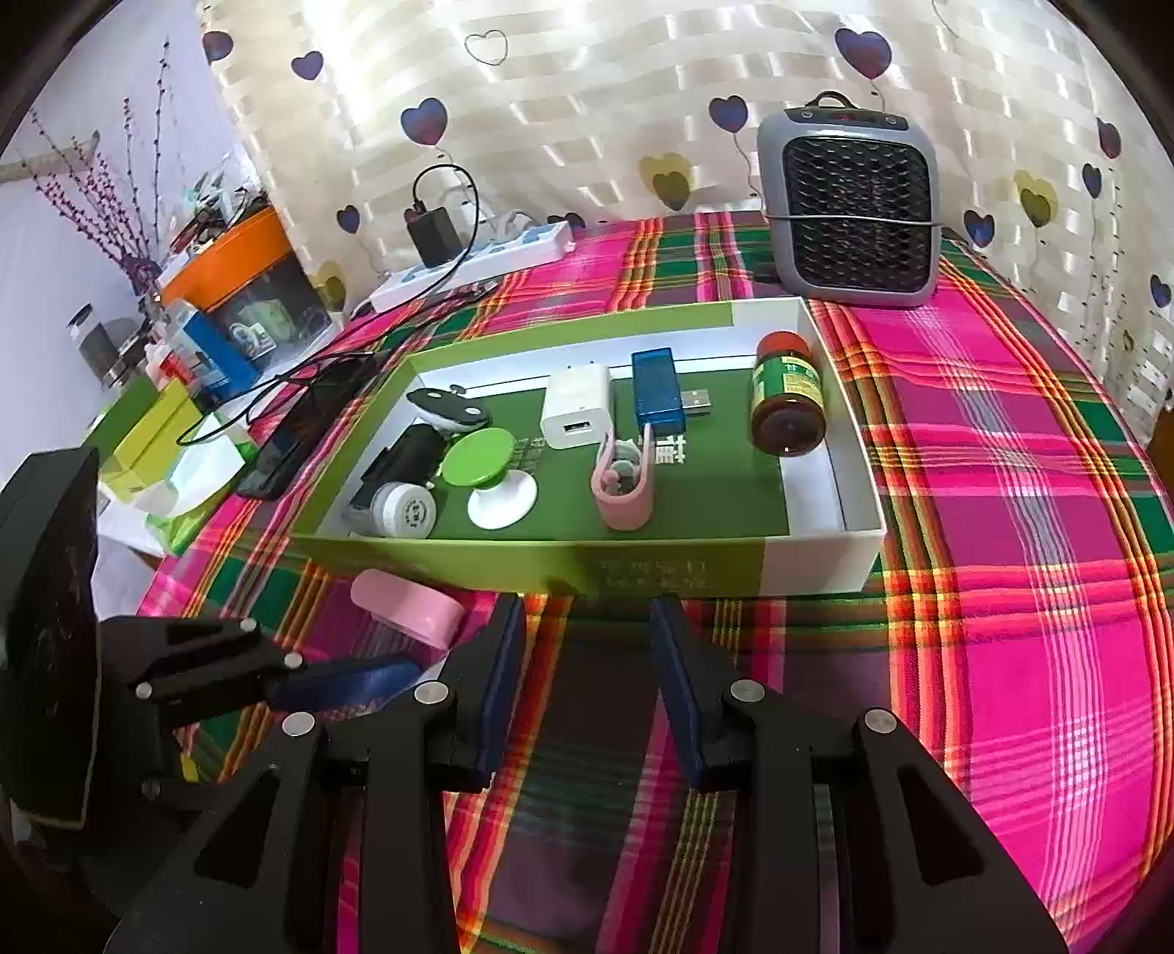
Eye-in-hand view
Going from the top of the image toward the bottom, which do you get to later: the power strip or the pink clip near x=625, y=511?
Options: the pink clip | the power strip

the pink clip

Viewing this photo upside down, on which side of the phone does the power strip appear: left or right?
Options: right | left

left

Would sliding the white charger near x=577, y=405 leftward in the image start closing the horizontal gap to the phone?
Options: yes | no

yes

